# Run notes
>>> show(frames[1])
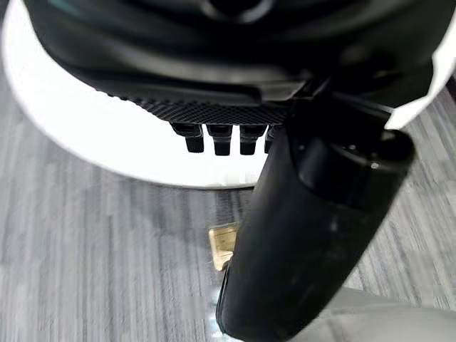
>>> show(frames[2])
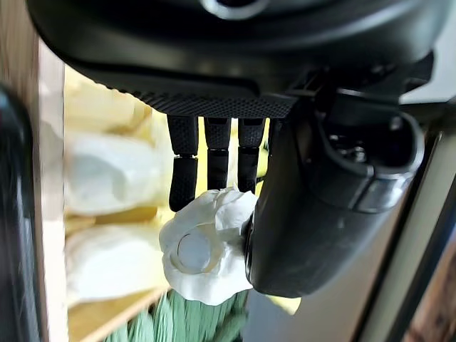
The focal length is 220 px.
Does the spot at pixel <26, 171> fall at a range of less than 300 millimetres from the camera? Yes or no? Yes.
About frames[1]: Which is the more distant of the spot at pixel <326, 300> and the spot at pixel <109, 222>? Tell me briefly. The spot at pixel <109, 222> is further.
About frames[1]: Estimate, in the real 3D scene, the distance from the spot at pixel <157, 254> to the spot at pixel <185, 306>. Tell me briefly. I get 161 millimetres.
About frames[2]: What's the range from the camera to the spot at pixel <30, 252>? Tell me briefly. 166 millimetres or so.
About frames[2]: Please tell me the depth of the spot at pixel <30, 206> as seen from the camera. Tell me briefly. Roughly 157 millimetres from the viewpoint.
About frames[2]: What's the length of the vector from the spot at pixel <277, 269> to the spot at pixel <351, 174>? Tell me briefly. They're about 47 millimetres apart.
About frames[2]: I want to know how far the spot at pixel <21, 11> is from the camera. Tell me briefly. I'd estimate 138 millimetres.
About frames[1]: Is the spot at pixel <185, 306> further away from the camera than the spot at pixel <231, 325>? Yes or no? Yes.
